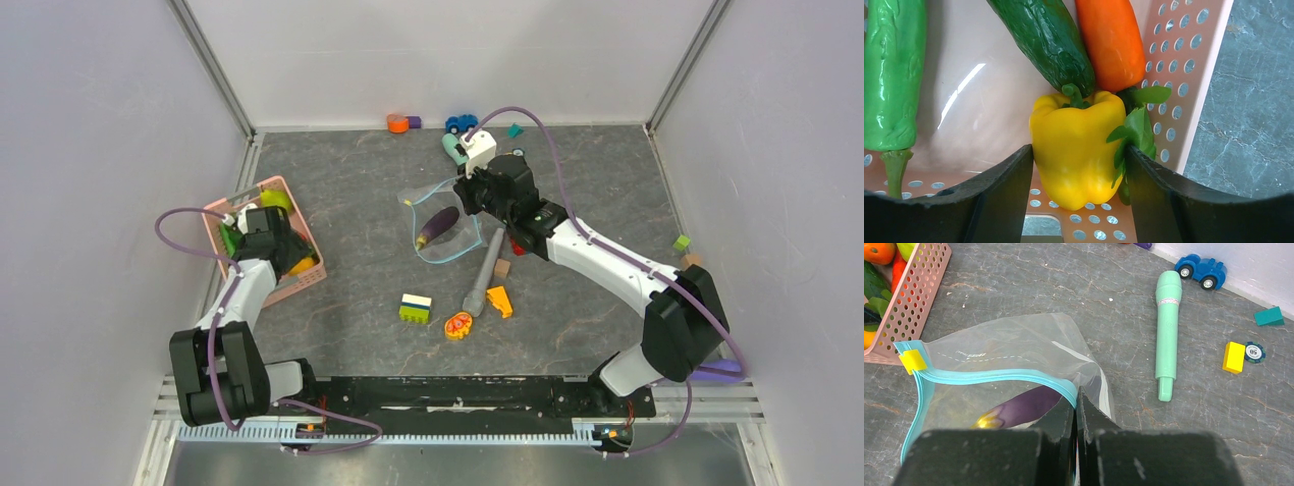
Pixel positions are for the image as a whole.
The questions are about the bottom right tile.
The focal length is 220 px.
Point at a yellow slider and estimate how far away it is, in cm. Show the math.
Location: (913, 361)
Opposite edges: (907, 350), (917, 370)
Size in pixels = sqrt((917 - 907)**2 + (370 - 350)**2) = 22 px
True size ~ 1.4 cm
Depth = focal length * true size / size in pixels = 220 * 1.4 / 22 = 14.0 cm
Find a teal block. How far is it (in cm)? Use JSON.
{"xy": [1269, 315], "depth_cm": 38.7}
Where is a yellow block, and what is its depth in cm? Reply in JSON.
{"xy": [1234, 356], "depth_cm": 36.6}
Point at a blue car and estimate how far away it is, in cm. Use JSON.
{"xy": [1201, 269], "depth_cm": 41.5}
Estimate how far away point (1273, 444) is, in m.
0.331
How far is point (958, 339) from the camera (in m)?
0.404
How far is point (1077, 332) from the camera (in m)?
0.401
